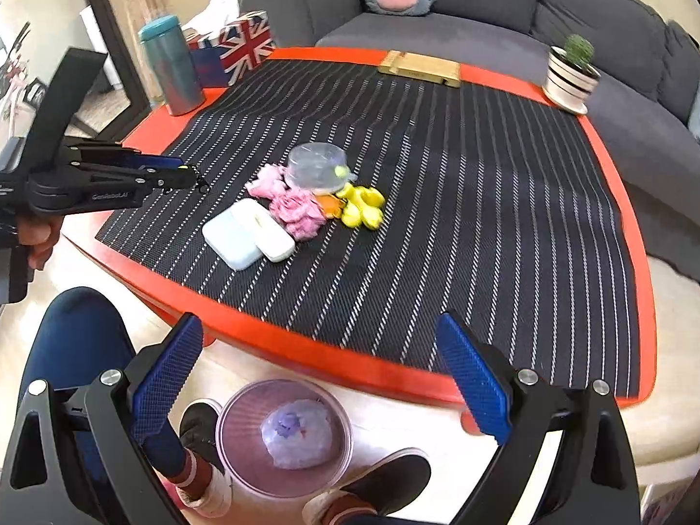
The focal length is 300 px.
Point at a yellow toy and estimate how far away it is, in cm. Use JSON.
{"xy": [364, 202], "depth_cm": 23.6}
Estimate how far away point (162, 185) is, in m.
0.21
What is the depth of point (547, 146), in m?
0.29
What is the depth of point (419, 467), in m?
0.42
